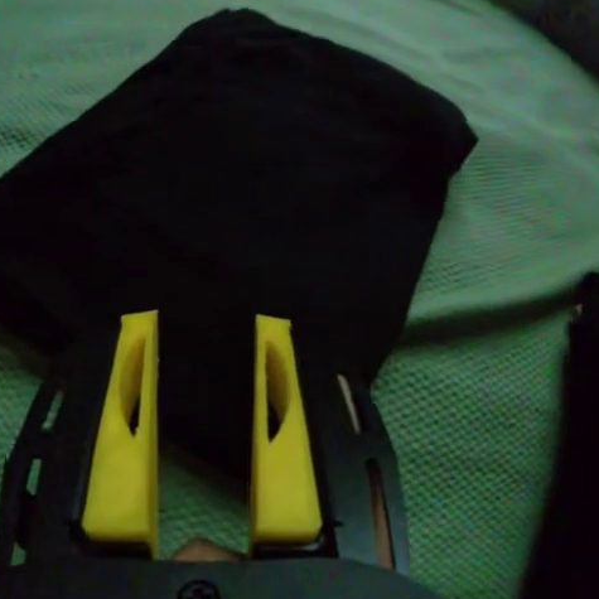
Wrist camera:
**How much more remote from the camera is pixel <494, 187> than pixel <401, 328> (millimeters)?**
Approximately 114 mm.

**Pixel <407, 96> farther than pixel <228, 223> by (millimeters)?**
by 75 mm

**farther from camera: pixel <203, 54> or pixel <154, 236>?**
Pixel <203, 54> is the more distant one.

